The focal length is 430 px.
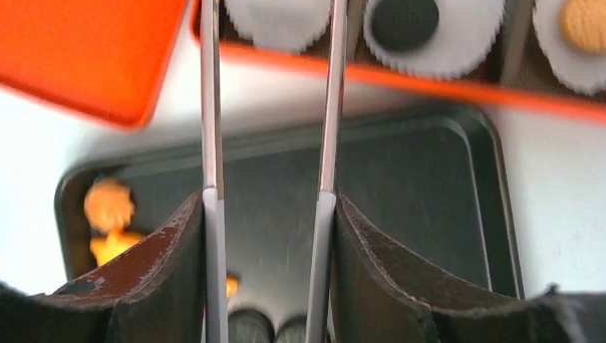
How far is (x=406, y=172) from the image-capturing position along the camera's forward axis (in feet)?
1.095

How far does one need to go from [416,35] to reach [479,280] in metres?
0.187

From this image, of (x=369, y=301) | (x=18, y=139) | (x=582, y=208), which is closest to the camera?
(x=369, y=301)

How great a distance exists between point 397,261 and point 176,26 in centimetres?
30.0

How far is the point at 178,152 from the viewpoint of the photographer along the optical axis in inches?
12.94

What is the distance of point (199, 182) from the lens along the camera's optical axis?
347 mm

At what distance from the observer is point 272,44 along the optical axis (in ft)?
1.034

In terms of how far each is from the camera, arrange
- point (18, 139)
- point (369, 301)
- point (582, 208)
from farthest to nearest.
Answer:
point (18, 139) > point (582, 208) > point (369, 301)

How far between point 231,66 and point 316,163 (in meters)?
0.102

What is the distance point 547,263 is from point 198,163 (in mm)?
275

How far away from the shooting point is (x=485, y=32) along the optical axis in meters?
0.299

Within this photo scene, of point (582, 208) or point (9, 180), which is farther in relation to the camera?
point (9, 180)

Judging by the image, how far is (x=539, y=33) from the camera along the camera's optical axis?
30.6 cm

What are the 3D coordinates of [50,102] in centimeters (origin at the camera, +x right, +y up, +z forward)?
(-21.0, 5.7, 34.3)

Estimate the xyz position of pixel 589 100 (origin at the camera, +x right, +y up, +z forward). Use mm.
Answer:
(199, 50, 311)

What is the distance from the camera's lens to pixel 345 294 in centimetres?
10.0

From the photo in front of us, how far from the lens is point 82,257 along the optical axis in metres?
0.350

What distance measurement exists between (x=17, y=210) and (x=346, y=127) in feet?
0.960

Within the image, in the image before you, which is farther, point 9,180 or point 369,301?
point 9,180

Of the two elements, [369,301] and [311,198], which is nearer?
[369,301]

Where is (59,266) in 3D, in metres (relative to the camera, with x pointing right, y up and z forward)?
(-0.212, -0.082, 0.364)

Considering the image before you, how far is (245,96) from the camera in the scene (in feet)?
1.110

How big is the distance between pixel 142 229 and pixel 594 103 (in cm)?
35.2
